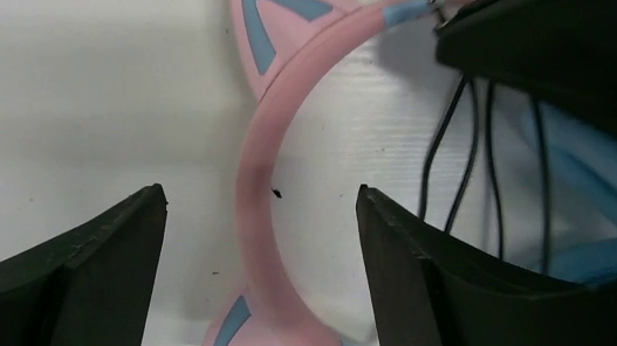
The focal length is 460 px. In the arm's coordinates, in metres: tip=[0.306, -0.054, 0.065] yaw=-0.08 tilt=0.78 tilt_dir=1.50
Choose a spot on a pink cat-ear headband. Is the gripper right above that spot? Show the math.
Pink cat-ear headband: pixel (295, 27)
Spot straight below the gripper: (264, 175)
Gap right in the picture ≈ 0.012 m
Gap up in the picture ≈ 0.058 m
Picture right, in the arm's axes = (cos(yaw), sin(yaw)) = (cos(-0.08), sin(-0.08)) = (0.997, -0.080)
Picture up, in the arm's axes = (-sin(yaw), cos(yaw)) = (0.080, 0.997)
Move = gap right × picture right + gap up × picture up = 0.012 × (0.997, -0.080) + 0.058 × (0.080, 0.997) = (0.017, 0.057) m
Goal = tip + move = (0.306, -0.054) + (0.017, 0.057) = (0.323, 0.003) m
Distance to move = √(0.017² + 0.057²) = 0.059 m
Lined up (within 0.02 m)? 0.059 ≥ 0.02, so no
